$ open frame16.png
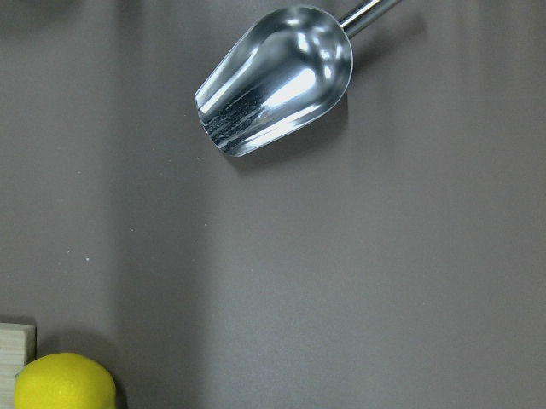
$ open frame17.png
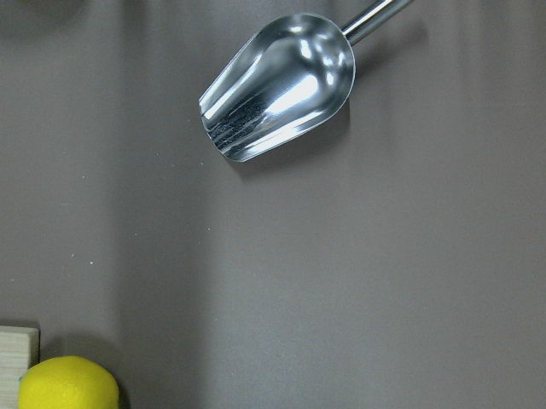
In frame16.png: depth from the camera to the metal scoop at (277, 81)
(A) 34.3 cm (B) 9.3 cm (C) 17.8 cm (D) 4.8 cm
A
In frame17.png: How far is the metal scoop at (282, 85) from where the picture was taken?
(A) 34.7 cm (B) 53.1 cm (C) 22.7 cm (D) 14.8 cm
A
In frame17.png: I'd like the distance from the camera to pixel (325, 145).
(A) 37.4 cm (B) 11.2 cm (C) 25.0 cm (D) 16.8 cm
A
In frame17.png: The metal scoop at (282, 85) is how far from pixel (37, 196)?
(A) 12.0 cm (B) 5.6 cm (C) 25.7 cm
C
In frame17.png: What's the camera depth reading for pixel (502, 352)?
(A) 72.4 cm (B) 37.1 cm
B
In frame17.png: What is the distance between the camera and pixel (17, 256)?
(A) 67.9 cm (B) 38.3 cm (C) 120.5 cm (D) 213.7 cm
B
